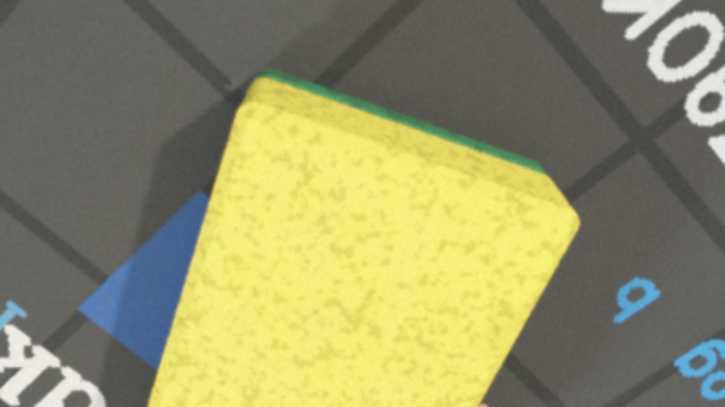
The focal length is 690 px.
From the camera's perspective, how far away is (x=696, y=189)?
5.32 inches

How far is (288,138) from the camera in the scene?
0.102m

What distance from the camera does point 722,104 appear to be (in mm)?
128

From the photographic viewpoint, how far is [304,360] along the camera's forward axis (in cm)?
11.8

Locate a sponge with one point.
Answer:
(338, 315)

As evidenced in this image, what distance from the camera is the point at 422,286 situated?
4.45 inches

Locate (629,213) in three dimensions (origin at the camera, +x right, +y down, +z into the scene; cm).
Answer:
(5.1, 0.2, 13.7)

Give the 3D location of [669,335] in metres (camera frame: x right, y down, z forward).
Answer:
(0.064, 0.028, 0.148)

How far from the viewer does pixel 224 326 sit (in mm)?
115

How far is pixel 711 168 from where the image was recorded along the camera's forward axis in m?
0.133

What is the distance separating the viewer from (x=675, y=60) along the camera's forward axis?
0.410 feet
